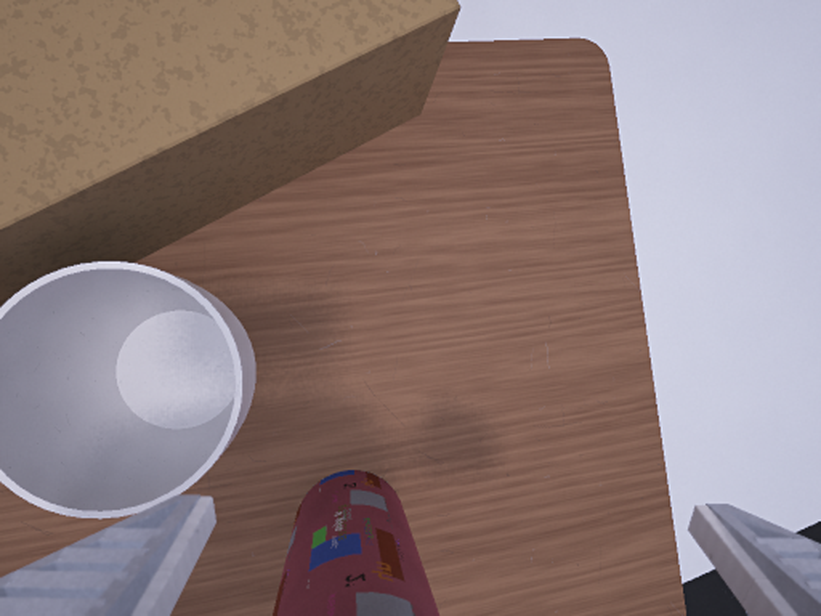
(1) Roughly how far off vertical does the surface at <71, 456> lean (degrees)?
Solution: 6
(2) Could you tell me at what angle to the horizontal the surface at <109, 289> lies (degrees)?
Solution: 83
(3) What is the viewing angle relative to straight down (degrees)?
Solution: 9
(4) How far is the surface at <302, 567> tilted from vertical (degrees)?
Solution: 0
